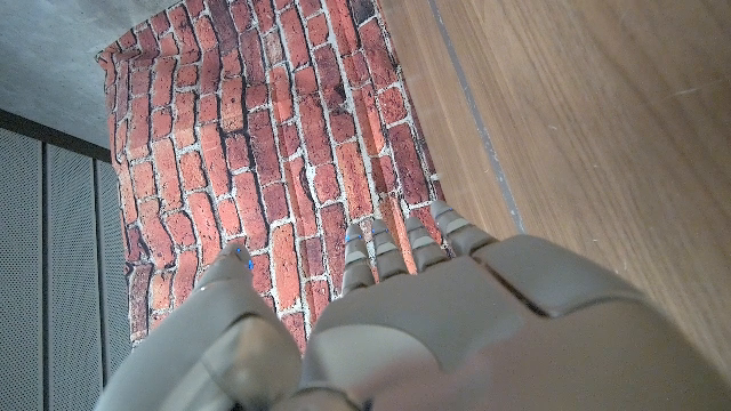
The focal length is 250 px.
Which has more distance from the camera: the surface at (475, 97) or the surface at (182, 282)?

surface at (182, 282)

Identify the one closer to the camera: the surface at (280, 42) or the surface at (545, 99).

surface at (545, 99)

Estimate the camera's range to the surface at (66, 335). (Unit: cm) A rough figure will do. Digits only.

106

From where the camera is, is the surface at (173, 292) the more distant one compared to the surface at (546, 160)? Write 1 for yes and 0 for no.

1

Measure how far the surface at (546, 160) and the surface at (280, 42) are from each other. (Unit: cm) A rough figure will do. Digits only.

78

